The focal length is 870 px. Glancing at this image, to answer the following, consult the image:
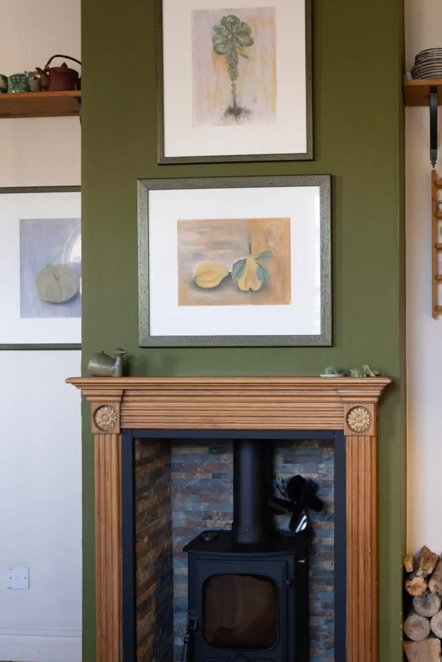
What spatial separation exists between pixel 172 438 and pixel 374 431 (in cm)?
75

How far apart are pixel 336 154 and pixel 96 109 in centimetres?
90

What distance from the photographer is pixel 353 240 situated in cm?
313

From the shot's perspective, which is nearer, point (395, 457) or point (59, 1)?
point (395, 457)

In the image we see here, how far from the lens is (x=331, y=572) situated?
3553 mm

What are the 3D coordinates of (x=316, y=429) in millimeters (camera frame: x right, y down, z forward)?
(337, 350, 3077)

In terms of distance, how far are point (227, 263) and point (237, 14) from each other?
2.97 ft

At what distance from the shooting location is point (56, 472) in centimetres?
381

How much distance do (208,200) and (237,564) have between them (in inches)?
53.1

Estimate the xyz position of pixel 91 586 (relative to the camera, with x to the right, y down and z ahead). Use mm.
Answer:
(-482, 950, 3240)

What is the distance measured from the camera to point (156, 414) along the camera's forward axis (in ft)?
10.4

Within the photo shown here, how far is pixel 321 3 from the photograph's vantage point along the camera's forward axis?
3.15 metres

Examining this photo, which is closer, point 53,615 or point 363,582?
point 363,582

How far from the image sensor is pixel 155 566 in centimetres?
346

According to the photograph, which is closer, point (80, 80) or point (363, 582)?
point (363, 582)

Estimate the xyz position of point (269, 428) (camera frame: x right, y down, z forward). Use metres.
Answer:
(0.17, 0.35, 3.10)

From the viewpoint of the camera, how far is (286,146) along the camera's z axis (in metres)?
3.16

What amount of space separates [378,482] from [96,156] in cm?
158

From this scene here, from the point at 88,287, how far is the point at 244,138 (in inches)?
31.2

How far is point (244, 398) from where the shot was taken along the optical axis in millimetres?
3101

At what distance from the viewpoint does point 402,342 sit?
132 inches
